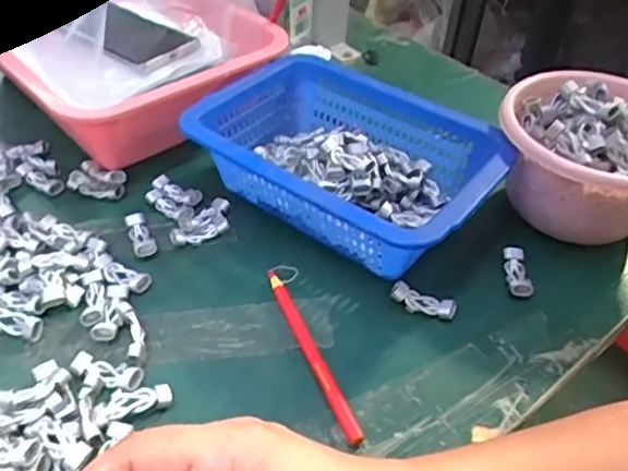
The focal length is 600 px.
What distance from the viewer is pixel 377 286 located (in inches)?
17.06

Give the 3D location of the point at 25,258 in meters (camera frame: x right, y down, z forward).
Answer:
(-0.202, 0.016, 0.422)

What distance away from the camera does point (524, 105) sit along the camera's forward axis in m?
0.466

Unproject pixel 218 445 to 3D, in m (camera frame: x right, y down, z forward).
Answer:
(-0.033, 0.073, 0.211)

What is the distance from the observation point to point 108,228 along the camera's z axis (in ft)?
1.534

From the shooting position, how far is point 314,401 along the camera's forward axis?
1.199 feet

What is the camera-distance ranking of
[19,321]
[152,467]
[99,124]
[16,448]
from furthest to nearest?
[99,124] → [19,321] → [16,448] → [152,467]

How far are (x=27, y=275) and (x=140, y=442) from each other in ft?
0.809

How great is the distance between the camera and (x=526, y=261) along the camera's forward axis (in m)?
0.445

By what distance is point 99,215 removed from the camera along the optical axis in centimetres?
48.1

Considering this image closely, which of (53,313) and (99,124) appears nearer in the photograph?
(53,313)

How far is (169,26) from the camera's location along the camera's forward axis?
602mm

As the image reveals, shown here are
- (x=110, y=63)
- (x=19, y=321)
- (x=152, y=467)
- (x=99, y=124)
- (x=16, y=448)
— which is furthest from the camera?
(x=110, y=63)

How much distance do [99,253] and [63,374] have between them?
10.6 centimetres

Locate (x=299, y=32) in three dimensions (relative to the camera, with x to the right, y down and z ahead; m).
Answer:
(-0.016, -0.217, 0.646)

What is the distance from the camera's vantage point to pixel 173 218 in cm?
47.1

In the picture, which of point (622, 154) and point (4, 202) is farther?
point (4, 202)

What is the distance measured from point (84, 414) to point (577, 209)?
35.0cm

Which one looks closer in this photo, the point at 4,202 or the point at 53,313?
the point at 53,313

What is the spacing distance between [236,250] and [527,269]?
21.5cm

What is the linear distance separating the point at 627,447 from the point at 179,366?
250mm

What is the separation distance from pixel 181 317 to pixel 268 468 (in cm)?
21.8

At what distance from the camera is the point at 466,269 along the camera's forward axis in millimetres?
440
